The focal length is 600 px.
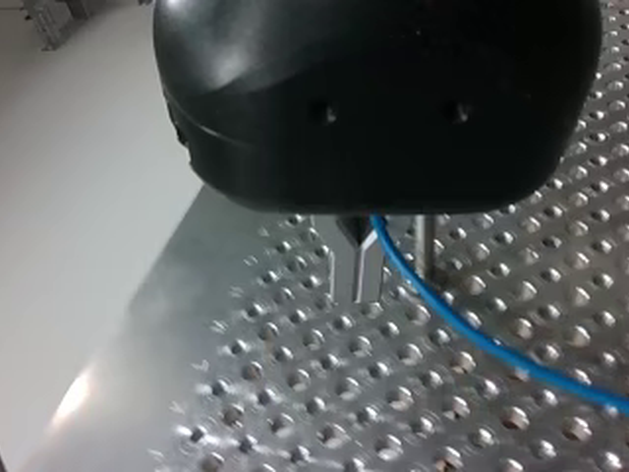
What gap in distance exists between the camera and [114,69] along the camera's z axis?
2003 mm

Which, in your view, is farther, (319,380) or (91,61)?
(91,61)

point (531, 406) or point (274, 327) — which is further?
point (274, 327)

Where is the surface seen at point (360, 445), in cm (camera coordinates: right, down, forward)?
(1.6, 7.4, 20.9)

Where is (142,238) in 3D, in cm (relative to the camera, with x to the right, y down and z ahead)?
(-40.3, 0.7, 139.6)

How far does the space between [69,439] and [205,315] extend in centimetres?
7.2

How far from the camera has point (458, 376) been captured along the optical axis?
22.3 cm

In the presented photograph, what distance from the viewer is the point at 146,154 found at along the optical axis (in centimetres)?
163.8

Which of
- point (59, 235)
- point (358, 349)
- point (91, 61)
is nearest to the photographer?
point (358, 349)

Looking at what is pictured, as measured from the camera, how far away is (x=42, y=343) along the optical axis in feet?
3.906

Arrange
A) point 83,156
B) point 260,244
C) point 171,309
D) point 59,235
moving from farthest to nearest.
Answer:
point 83,156 > point 59,235 > point 260,244 > point 171,309

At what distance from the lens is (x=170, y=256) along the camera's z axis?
29.4cm

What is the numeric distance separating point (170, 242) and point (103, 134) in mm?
1563

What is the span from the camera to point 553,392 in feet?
0.701

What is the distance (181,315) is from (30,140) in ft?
5.648

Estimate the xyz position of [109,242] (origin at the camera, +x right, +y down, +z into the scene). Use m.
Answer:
(-0.481, 0.016, 1.396)

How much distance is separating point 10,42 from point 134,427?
2.482m

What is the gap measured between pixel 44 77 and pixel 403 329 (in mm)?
2123

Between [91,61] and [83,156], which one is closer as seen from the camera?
[83,156]

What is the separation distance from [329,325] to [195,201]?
0.380 ft

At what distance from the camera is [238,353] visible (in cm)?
24.6

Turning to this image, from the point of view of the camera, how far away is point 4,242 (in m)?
1.430

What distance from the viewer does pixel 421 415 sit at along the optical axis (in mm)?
214
